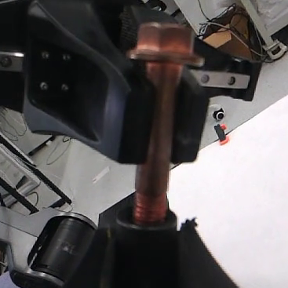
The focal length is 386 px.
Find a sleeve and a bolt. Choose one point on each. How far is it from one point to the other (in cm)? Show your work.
Sleeve: at (146, 280), depth ≈ 10.1 cm
Bolt: at (157, 123), depth ≈ 10.0 cm
Offset in the image plane ≈ 4.1 cm
Depth offset = 10.1 - 10.0 = 0.1 cm
Total distance = sqrt(offset in the image plane^2 + depth offset^2) = sqrt(4.1^2 + 0.1^2) = 4.1 cm
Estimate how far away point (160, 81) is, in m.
0.097
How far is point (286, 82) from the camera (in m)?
2.131
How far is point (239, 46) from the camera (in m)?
2.513
